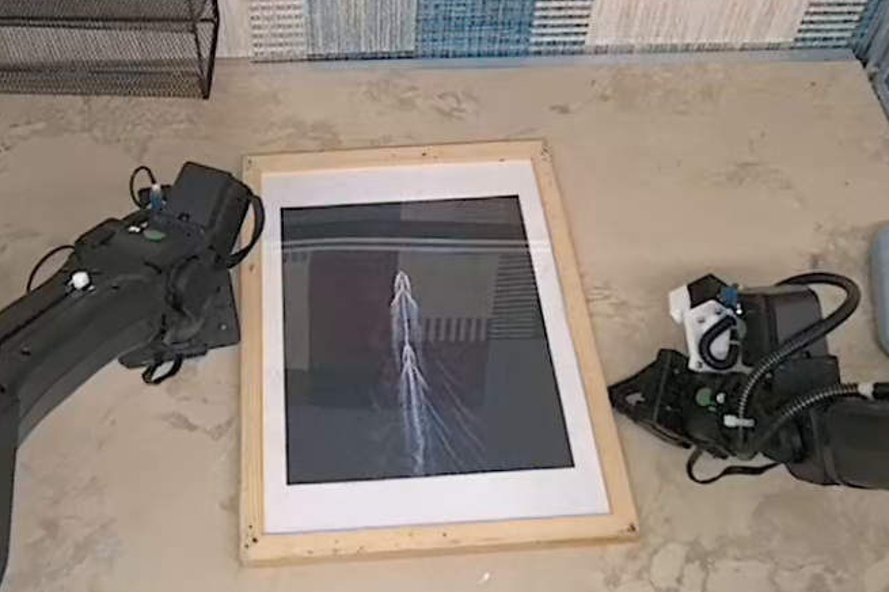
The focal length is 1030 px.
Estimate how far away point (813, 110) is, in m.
1.192
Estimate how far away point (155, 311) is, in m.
0.660
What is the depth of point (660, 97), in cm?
120.9
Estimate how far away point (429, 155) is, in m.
1.127
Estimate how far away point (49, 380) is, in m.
0.560
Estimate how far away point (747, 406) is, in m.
0.756
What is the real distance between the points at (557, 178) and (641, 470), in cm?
32.9
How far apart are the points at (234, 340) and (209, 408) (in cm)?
13.4
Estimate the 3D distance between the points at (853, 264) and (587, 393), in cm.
33.2
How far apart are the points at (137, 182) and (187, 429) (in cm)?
23.7
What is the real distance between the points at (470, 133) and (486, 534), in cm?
46.1
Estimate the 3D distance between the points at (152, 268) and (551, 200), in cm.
55.2
